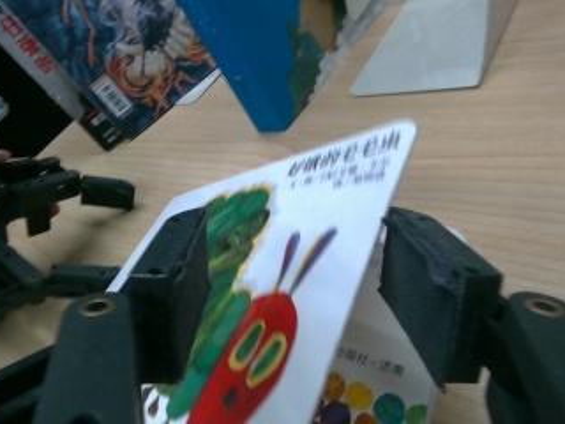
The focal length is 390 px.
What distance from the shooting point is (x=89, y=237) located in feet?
1.003

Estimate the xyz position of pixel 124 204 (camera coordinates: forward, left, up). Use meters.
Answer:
(0.298, 0.125, 0.006)

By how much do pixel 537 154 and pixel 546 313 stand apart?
5.37 inches

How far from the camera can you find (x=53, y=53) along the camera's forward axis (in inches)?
13.68

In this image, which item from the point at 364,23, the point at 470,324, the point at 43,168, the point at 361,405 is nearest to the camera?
the point at 470,324

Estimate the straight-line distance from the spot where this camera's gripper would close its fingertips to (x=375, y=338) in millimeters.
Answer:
57

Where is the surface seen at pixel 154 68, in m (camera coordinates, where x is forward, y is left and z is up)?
(0.392, 0.133, 0.150)

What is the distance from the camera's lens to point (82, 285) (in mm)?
215

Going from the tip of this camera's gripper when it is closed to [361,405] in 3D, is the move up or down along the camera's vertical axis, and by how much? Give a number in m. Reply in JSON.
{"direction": "down", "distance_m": 0.058}

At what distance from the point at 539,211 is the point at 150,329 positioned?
0.155 m

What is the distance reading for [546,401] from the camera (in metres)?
0.051

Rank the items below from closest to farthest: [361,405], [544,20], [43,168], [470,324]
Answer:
[470,324]
[361,405]
[544,20]
[43,168]

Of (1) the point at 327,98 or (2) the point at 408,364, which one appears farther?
(1) the point at 327,98

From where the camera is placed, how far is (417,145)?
0.210 m

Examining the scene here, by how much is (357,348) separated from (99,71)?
362 mm

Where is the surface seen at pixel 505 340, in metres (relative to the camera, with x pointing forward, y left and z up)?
(0.064, -0.036, -0.021)

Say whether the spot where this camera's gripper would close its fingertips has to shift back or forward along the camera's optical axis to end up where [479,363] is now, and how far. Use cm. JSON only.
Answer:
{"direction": "back", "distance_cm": 4.0}

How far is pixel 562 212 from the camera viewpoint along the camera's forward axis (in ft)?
0.501

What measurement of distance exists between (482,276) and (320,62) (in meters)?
0.256

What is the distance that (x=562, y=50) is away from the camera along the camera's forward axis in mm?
209

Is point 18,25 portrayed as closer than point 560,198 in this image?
No

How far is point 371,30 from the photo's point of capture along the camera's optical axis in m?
0.319

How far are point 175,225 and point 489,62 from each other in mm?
220

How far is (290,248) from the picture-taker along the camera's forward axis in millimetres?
134

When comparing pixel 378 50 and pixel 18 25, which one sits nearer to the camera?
pixel 378 50

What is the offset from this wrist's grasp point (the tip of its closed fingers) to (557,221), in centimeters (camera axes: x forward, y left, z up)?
(3.9, -10.2, 0.3)
